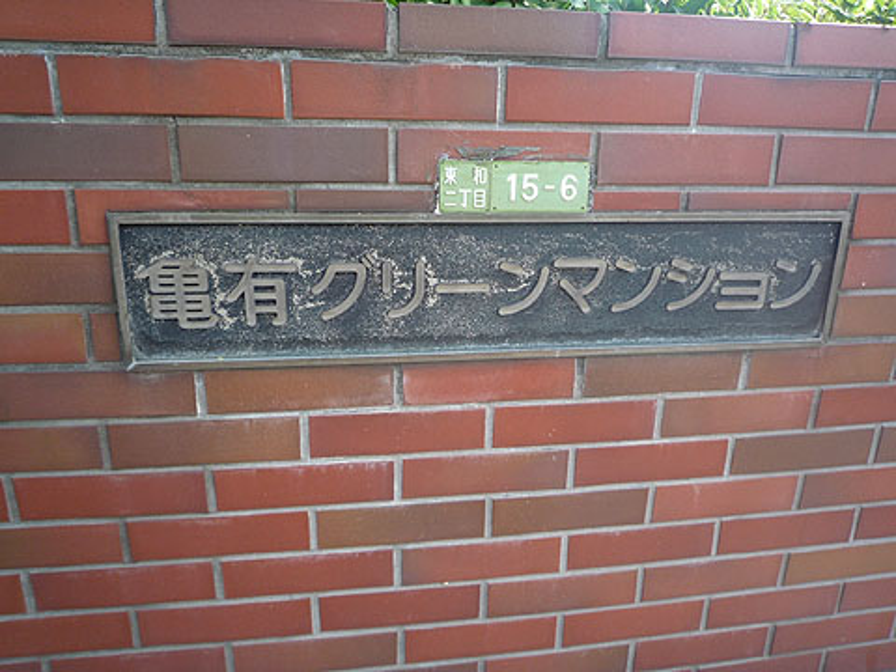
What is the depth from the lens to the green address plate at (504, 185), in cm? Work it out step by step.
Opposite edges: (437, 185), (591, 185)
Actual span across the view ≈ 18.2 cm
Apparent span = 591 - 437 = 154 px
Focal length ≈ 650 px
Depth = focal length * actual span / apparent span = 650 * 18.2 / 154 = 76.8 cm
